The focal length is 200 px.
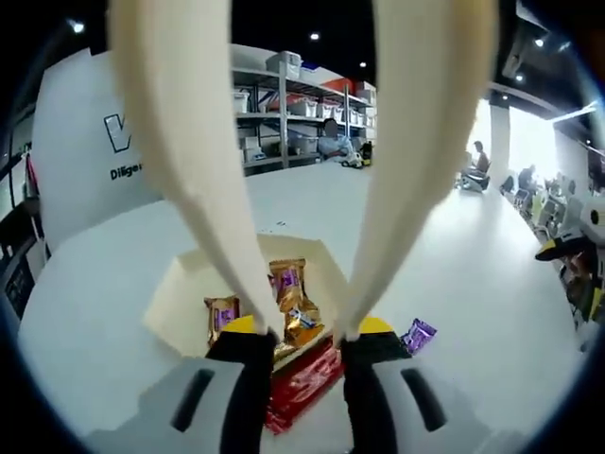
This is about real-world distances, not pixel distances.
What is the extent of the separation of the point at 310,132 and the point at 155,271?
3.146 m

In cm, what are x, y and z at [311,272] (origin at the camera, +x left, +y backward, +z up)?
(-0.6, -23.2, -5.3)

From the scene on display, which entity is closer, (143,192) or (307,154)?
(143,192)

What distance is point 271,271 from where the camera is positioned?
21.6cm

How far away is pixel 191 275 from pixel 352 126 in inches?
146.38

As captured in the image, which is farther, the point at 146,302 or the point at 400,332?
the point at 146,302

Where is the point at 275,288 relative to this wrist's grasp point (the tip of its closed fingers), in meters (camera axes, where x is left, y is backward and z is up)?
(0.029, -0.068, -0.011)

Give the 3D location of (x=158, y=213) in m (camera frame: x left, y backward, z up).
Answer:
(0.458, -0.492, 0.045)

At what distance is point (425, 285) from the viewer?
0.685 ft

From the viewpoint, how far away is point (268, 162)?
2198 millimetres

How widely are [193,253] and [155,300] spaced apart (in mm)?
94

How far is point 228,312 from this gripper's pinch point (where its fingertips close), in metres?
0.076

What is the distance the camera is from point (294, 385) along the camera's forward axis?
0.341 feet

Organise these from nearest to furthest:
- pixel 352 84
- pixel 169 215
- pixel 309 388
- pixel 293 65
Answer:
pixel 309 388
pixel 169 215
pixel 293 65
pixel 352 84

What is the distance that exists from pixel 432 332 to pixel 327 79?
4154 mm

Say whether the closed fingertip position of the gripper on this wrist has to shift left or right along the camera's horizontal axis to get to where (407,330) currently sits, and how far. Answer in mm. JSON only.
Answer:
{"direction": "right", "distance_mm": 99}

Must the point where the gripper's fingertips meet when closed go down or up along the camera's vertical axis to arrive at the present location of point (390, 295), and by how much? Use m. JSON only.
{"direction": "down", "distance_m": 0.026}

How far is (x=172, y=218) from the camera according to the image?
444 mm

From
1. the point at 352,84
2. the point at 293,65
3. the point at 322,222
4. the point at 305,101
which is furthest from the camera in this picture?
the point at 352,84

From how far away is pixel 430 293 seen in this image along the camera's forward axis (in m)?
0.194

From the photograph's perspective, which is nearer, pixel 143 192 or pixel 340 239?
pixel 340 239

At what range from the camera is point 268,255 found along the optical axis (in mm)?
264

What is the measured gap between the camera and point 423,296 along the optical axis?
192mm

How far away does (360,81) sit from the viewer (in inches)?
140.29

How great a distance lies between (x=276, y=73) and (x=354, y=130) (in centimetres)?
222.3

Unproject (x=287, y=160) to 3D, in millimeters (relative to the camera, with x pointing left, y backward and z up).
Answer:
(226, -2319, 815)

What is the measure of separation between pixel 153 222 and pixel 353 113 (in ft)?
12.324
